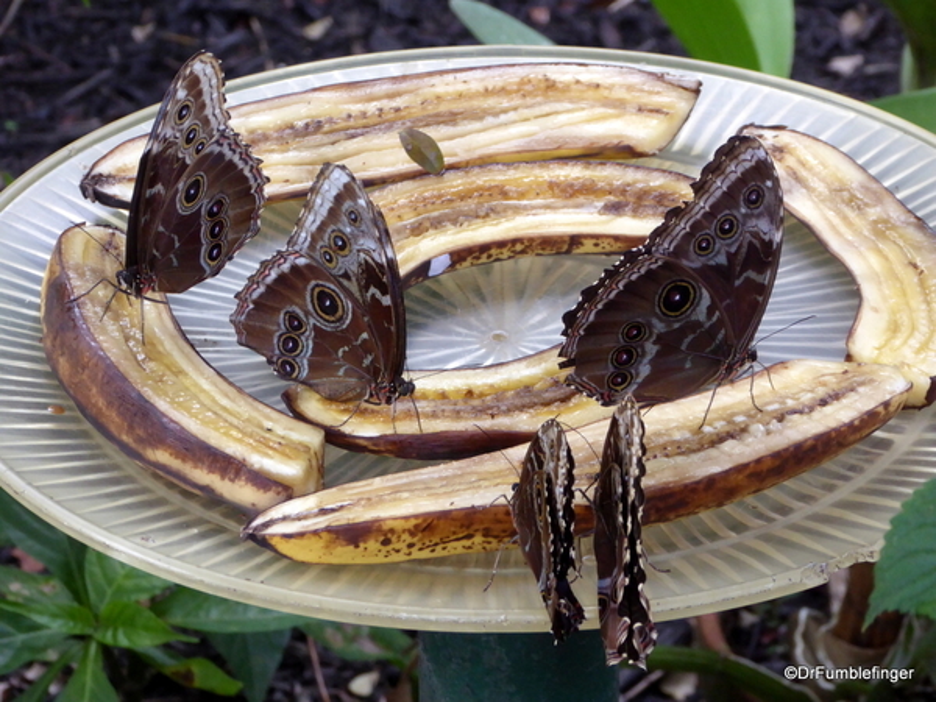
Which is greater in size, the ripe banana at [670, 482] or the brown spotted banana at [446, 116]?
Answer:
Taking the ripe banana at [670, 482] and the brown spotted banana at [446, 116] at their real sizes, the bigger is the brown spotted banana.
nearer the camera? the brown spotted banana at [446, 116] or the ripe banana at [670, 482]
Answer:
In this photo, of the brown spotted banana at [446, 116] and the ripe banana at [670, 482], the one closer to the camera is the ripe banana.
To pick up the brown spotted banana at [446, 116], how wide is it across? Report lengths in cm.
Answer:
The physical width of the brown spotted banana at [446, 116] comes out to 3.1 centimetres.
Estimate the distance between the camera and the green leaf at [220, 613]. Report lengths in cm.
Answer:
The green leaf at [220, 613] has a depth from the camera of 52.3 centimetres.
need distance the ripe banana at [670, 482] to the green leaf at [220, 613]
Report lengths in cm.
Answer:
The real-world distance between the ripe banana at [670, 482] and the green leaf at [220, 613] is approximately 19.3 centimetres.
